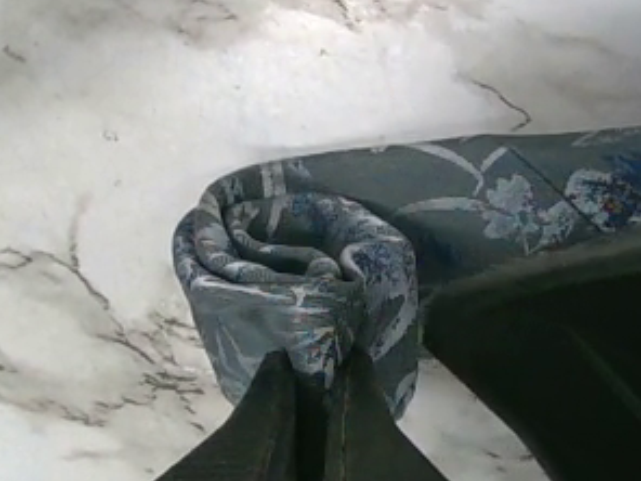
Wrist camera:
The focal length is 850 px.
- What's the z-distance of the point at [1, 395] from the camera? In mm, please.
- Its depth is about 219mm.
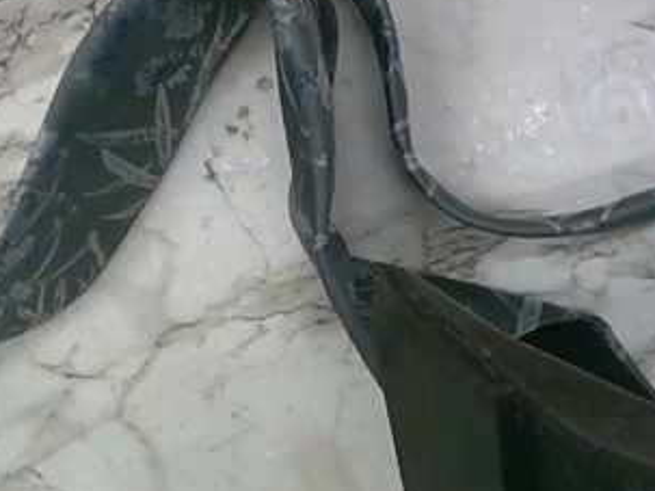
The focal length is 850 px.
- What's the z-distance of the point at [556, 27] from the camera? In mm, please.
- Its depth is about 274mm.
